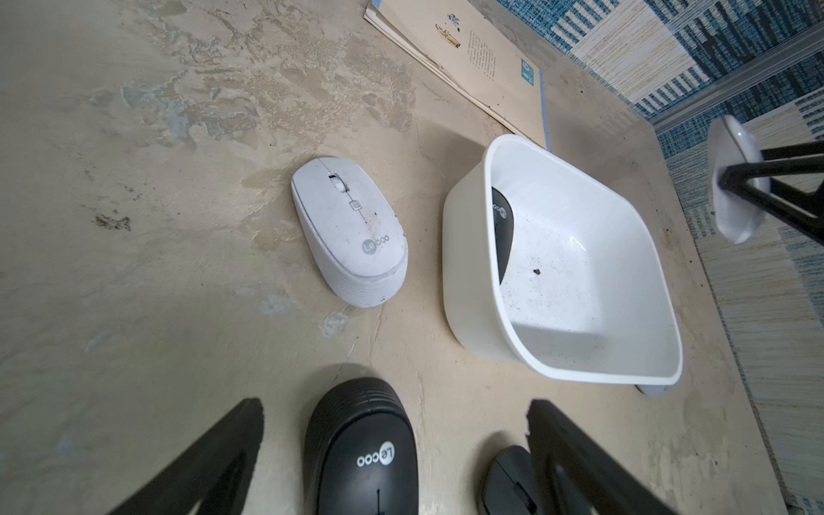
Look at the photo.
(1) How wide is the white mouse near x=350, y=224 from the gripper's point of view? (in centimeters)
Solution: 6cm
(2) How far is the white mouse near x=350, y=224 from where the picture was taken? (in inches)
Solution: 7in
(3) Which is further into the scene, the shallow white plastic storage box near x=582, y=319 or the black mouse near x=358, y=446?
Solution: the shallow white plastic storage box
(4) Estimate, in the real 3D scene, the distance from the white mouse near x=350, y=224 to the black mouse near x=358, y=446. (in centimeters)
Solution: 11cm
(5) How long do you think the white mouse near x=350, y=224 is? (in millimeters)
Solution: 97mm
